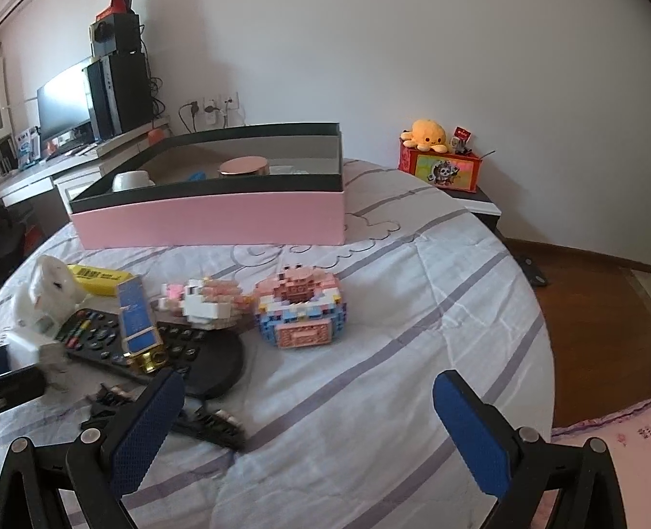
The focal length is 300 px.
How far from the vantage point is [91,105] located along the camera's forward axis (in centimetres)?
79.7

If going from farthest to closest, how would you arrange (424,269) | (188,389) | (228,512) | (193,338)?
(424,269), (193,338), (188,389), (228,512)

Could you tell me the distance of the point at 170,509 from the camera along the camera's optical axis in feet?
0.258

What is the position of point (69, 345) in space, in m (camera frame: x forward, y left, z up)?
(0.134, 0.166, -0.049)

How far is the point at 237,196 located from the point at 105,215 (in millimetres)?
141

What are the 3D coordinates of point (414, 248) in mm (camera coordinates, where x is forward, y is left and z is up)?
(231, -71, 13)

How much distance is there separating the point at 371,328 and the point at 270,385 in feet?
0.213

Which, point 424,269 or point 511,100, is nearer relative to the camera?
point 424,269

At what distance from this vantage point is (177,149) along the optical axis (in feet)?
1.327

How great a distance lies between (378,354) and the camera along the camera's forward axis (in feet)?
0.493

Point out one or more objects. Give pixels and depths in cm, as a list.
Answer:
- pink storage box [211, 212]: 22.4 cm
- round copper-lidded tin [244, 165]: 24.1 cm
- white cup [132, 179]: 25.4 cm
- bed [360, 343]: 15.7 cm

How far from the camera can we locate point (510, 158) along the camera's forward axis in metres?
1.226

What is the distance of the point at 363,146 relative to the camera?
1267 mm

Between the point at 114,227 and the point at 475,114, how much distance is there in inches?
56.34

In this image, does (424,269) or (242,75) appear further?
(242,75)

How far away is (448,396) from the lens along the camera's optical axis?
9.0cm

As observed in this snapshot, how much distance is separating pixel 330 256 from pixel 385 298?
58 mm

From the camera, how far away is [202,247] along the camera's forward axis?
0.784 ft
